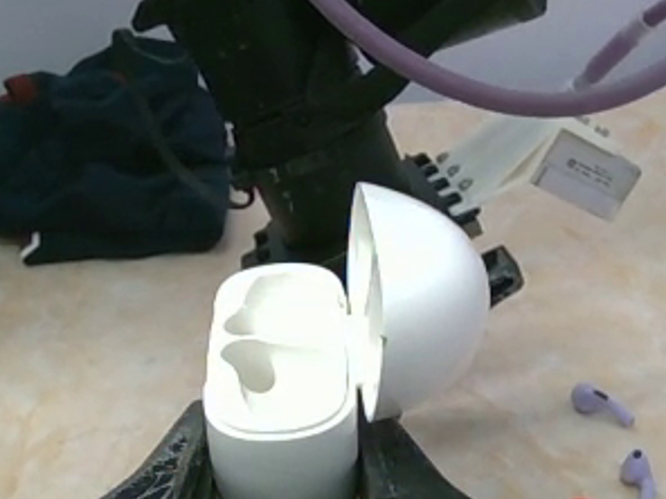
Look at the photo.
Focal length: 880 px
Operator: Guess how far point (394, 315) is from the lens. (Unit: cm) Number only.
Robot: 11.4
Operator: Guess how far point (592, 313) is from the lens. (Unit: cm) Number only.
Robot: 52.1
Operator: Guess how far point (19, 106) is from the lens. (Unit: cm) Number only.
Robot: 61.9
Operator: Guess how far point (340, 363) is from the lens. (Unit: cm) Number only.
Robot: 12.1
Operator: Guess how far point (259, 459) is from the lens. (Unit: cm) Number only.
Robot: 11.0
